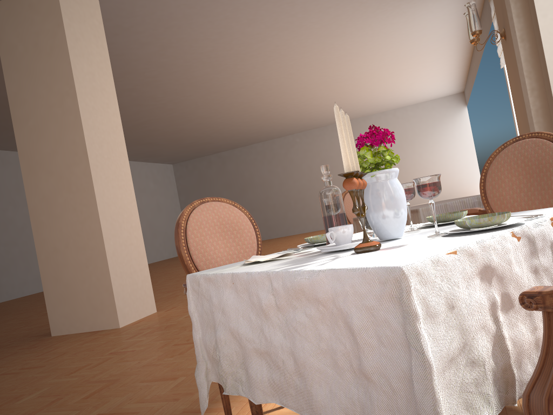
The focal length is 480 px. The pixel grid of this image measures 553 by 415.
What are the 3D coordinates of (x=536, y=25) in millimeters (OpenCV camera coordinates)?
(1940, -1403, 3573)

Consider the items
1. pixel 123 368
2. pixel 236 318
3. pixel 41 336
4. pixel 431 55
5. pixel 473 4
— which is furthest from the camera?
pixel 431 55

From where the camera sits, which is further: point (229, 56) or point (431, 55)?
point (431, 55)

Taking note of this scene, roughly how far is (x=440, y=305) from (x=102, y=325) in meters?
4.69

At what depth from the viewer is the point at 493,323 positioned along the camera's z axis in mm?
872

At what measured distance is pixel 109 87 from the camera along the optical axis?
537cm

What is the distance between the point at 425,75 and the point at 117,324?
38.6 ft

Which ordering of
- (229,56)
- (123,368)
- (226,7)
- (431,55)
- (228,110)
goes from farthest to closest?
(228,110) → (431,55) → (229,56) → (226,7) → (123,368)

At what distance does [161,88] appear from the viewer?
10.3 meters

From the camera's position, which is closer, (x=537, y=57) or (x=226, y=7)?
(x=537, y=57)

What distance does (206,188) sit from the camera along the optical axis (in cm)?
2073

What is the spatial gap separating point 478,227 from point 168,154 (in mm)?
18310

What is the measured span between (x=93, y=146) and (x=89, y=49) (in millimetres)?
1108

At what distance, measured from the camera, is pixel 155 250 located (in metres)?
18.9

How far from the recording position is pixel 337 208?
4.16ft

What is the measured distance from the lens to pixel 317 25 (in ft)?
27.7

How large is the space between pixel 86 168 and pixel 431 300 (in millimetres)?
4657

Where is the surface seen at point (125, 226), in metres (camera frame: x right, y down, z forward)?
(-1.64, 0.14, 5.19)

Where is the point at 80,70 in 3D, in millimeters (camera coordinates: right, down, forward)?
(-2033, -1478, 4959)

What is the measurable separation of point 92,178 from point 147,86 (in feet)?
18.8

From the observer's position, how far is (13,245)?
12.8 m

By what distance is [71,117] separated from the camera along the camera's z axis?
16.0 ft

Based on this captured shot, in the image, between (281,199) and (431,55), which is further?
(281,199)
